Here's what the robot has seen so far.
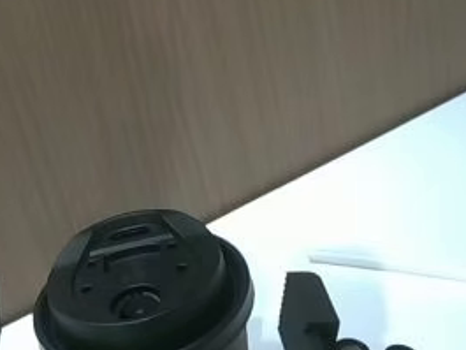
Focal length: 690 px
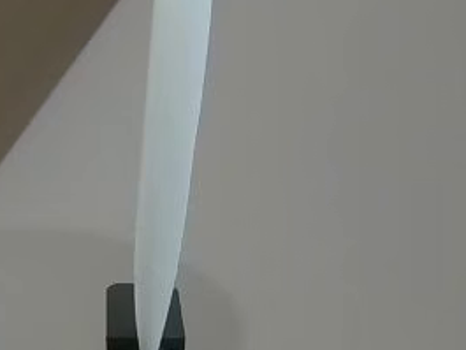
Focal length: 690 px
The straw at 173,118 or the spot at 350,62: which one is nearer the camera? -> the straw at 173,118
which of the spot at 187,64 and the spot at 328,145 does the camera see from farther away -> The spot at 328,145 is deeper.
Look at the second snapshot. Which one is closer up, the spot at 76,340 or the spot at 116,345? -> I'd say the spot at 116,345.
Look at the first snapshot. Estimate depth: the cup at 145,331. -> It's roughly 9.6 in from the lens.
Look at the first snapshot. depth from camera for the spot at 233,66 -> Maybe 18.6 in.
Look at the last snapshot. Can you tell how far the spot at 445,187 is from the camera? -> The camera is 25.3 in from the spot at 445,187.
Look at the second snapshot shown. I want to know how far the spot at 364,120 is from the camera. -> Looks like 26.2 in.
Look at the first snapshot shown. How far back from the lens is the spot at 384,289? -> Roughly 16.0 in from the viewpoint.
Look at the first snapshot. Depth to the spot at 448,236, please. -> 17.3 in from the camera.
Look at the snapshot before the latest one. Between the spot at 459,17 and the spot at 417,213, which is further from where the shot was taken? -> It would be the spot at 459,17.
